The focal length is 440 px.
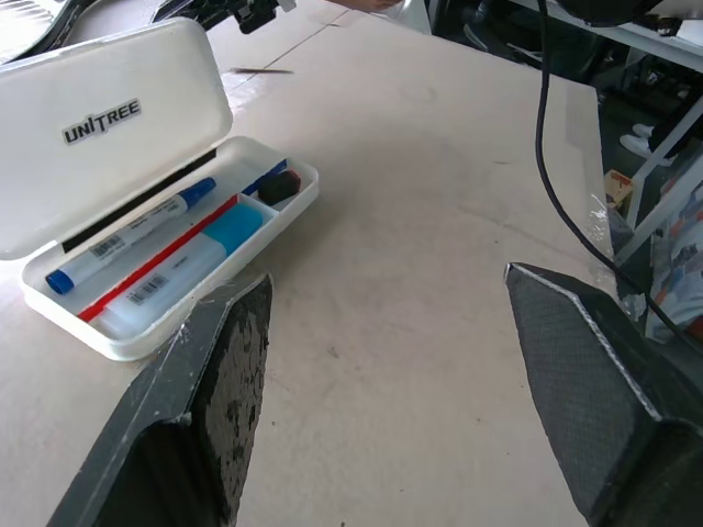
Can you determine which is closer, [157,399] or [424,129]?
[157,399]

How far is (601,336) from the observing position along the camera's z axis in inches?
2.62

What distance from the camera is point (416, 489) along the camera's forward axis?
20.0 centimetres

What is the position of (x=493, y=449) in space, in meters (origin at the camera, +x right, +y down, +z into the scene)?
(0.072, 0.094, 0.219)

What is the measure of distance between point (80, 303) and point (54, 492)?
94 millimetres

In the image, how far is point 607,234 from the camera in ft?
1.201

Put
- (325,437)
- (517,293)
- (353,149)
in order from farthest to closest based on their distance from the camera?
1. (353,149)
2. (325,437)
3. (517,293)

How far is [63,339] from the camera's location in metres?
0.219

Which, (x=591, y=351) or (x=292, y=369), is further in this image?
(x=292, y=369)

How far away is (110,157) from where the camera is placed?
0.243 metres

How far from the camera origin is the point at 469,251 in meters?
0.321

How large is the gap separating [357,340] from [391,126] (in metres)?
0.255

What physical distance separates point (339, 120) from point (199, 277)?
0.776ft

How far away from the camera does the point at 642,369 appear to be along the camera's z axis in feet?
0.201

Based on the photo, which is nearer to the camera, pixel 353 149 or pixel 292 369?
pixel 292 369

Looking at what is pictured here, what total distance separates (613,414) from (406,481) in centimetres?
16.0

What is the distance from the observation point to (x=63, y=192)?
22.4 cm

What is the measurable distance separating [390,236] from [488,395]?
131mm

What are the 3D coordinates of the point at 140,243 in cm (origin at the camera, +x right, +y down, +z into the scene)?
(-13.0, -1.3, 26.5)

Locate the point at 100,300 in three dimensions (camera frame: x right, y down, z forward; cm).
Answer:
(-13.4, 1.9, 23.0)

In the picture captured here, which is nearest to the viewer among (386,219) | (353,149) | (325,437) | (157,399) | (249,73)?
(157,399)

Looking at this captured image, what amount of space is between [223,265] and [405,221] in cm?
14.4

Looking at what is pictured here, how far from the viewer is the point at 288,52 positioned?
0.508m
